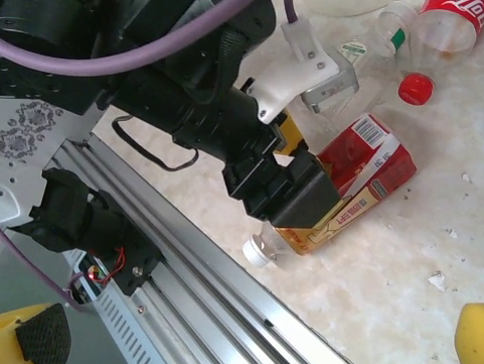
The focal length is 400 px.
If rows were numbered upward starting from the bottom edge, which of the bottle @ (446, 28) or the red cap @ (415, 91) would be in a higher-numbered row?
the bottle
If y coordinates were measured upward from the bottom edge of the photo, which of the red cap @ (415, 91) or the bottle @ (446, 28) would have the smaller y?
the red cap
